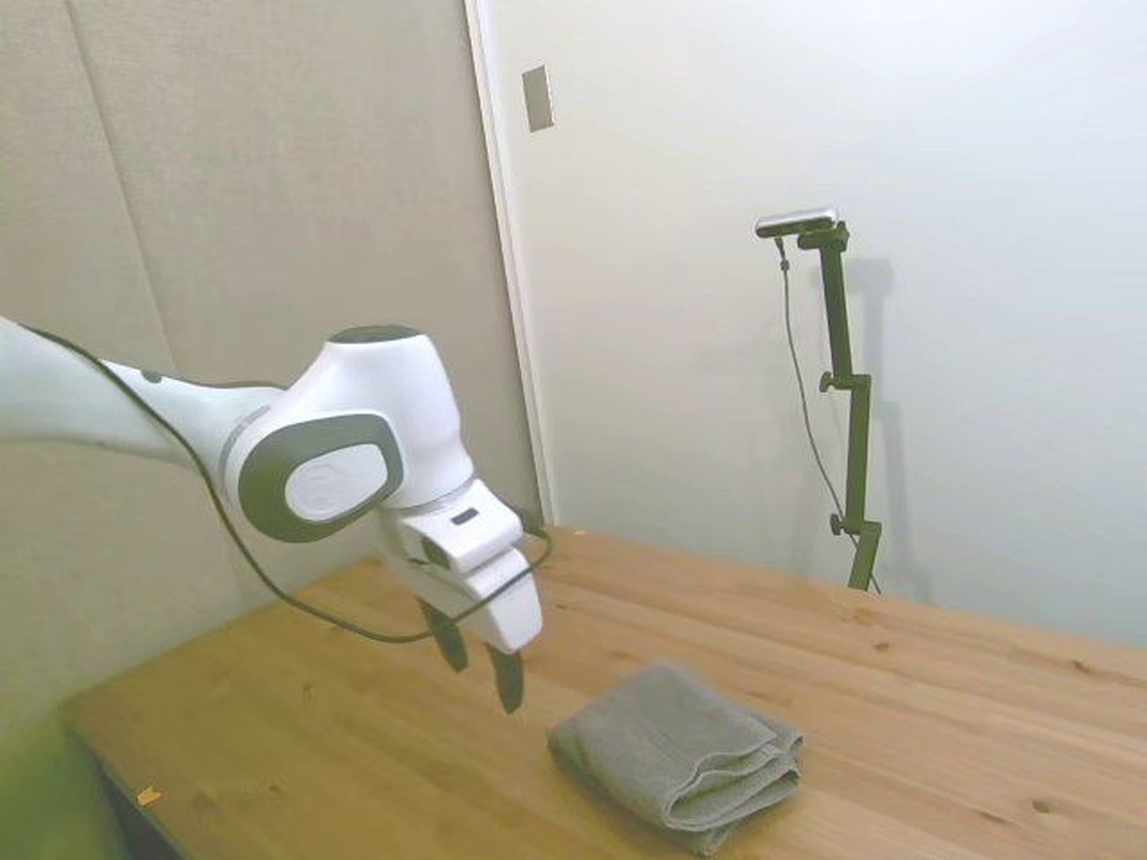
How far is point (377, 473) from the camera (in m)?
0.491
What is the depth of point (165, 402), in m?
0.512
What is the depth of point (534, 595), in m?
0.550
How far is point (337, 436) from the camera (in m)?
0.472
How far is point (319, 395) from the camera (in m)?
0.485
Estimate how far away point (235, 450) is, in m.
0.477
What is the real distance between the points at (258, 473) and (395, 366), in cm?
11.6
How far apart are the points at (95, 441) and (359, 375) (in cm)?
18.5
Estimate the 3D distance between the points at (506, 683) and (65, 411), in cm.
38.8
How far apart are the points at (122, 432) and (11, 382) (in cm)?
11.2
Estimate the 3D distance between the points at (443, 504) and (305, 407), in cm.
12.8
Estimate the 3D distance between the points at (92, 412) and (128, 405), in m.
0.022
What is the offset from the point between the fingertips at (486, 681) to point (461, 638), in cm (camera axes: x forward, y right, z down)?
2.2, -2.7, -3.4
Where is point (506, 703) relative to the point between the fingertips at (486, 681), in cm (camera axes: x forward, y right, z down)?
-4.6, 2.3, 0.2
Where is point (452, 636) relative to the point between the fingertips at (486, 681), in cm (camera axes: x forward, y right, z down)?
1.4, -3.5, -3.8
